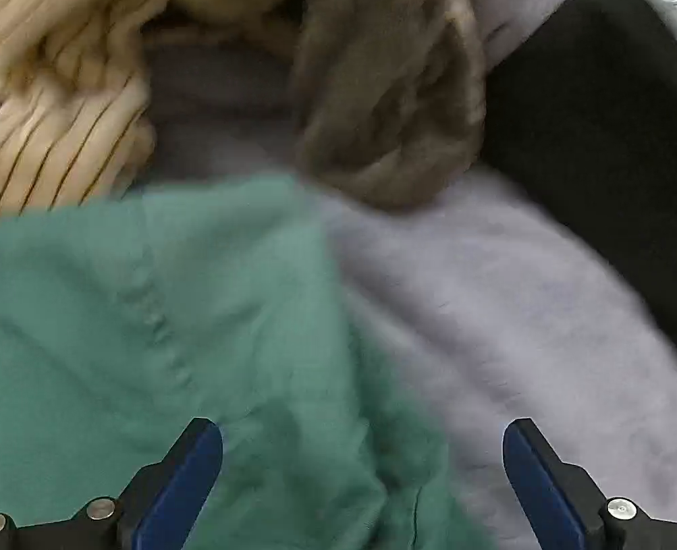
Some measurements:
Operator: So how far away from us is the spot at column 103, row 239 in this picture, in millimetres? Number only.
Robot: 166
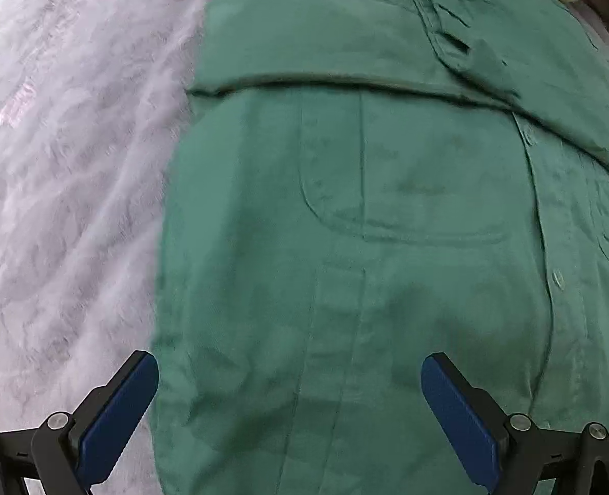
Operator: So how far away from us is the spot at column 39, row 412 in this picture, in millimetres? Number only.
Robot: 232
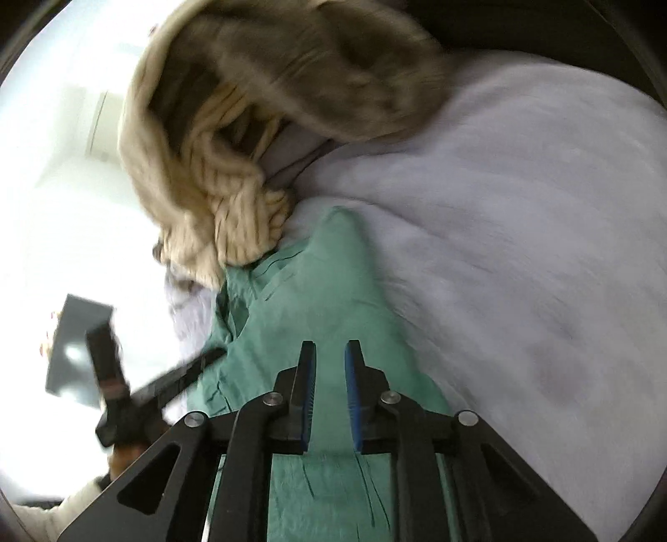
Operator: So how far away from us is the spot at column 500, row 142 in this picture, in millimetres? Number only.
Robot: 149
